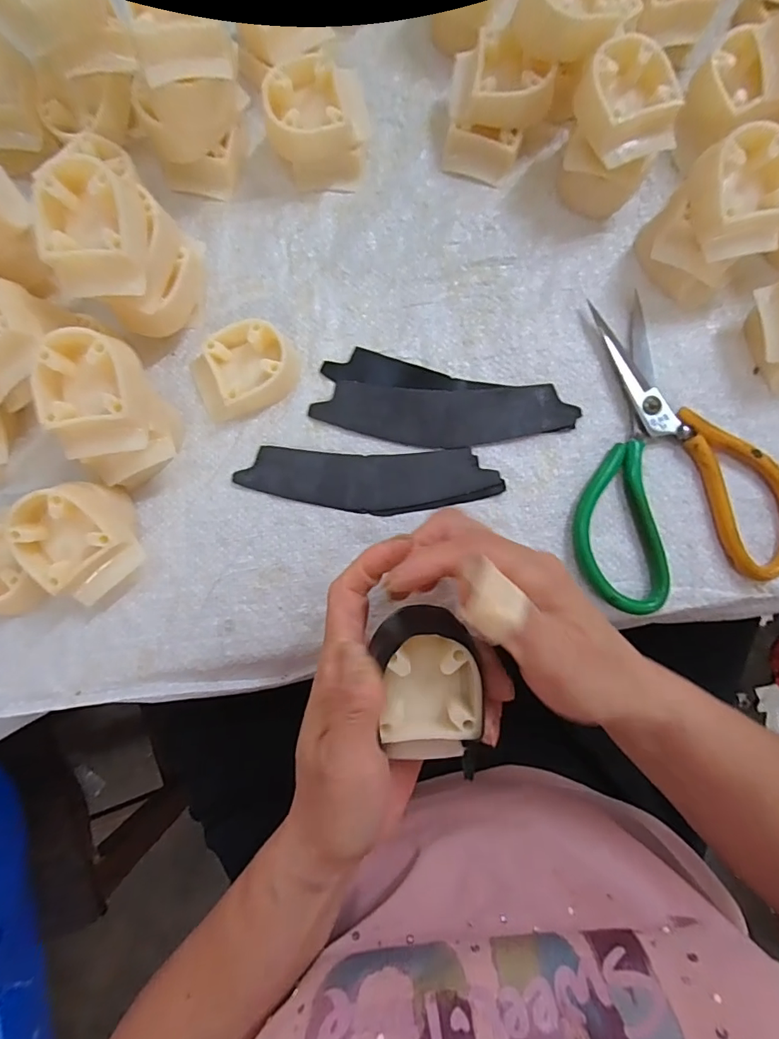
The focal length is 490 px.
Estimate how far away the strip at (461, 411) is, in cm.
30.3
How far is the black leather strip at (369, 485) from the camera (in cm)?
29.7
